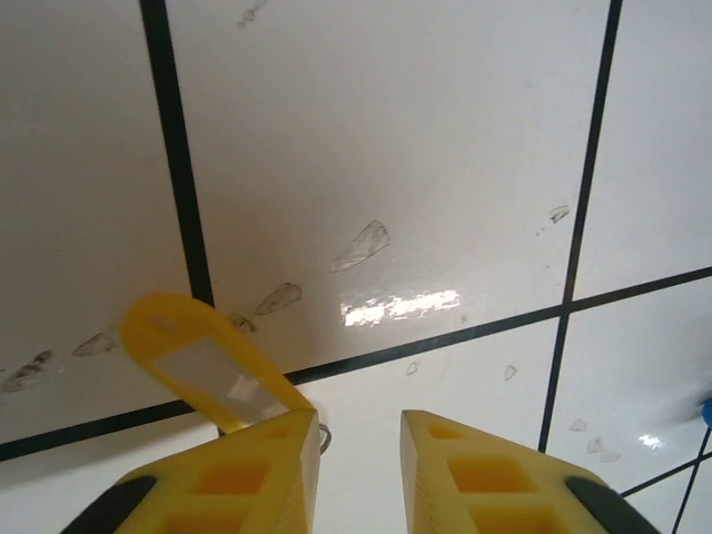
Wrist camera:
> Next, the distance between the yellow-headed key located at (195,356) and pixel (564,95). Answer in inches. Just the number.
4
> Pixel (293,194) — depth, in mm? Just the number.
87
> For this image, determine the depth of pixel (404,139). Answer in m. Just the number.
0.09
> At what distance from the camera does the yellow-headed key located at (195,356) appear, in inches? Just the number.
4
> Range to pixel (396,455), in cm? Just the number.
12
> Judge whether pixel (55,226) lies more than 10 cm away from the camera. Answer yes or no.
no
